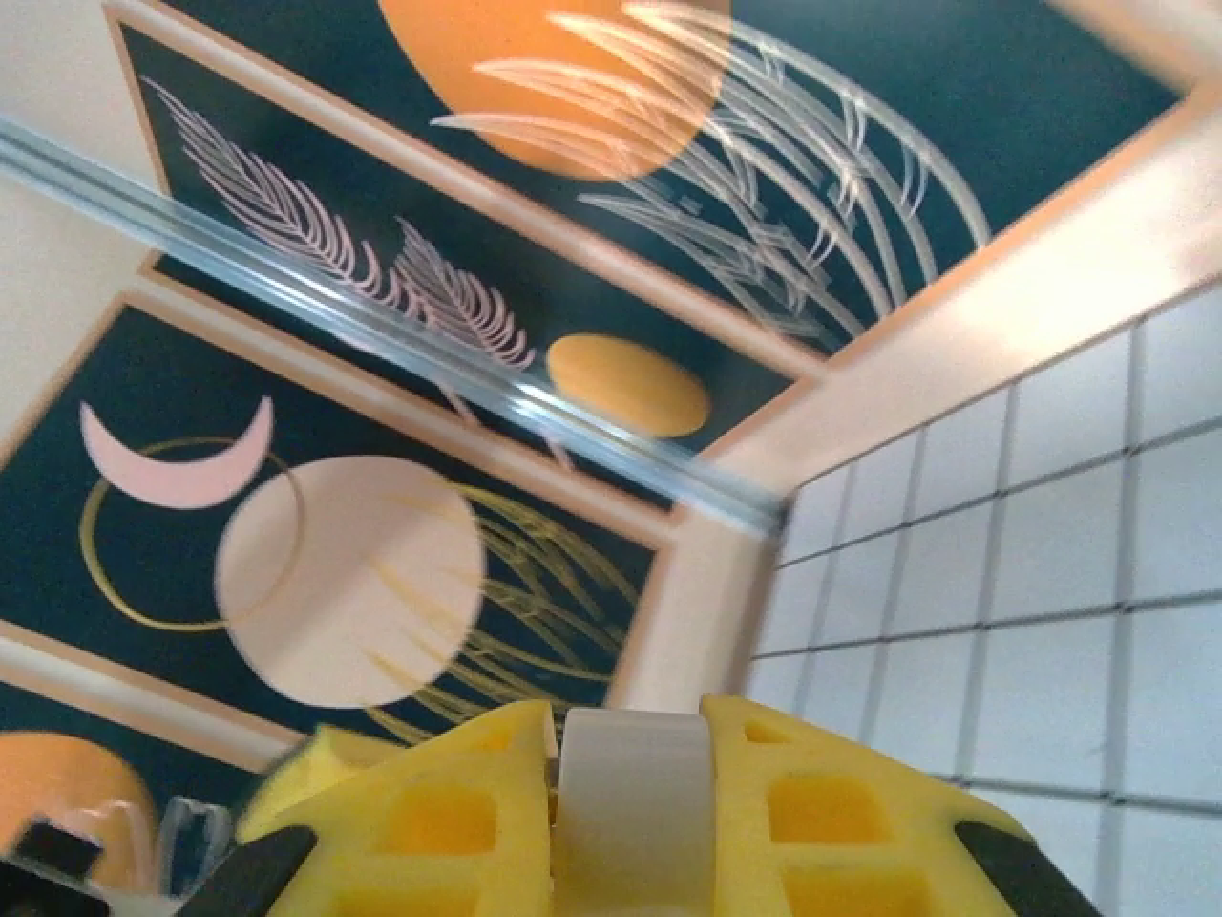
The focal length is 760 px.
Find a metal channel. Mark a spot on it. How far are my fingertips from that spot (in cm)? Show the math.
Where the fingertips would meet: pixel (627, 745), depth ≈ 9.3 cm
Metal channel: pixel (41, 163), depth ≈ 75.0 cm
Forward = object depth − fingertip depth = 75.0 − 9.3 = 65.7 cm
Right of the fingertips ≈ -57.3 cm
Down from the fingertips ≈ -33.8 cm
Distance = √(forward² + right² + down²) = √(65.7² + (-57.3)² + (-33.8)²) = 93.5 cm
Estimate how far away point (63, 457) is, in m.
0.693
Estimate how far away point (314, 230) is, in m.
0.730
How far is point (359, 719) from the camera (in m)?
0.709
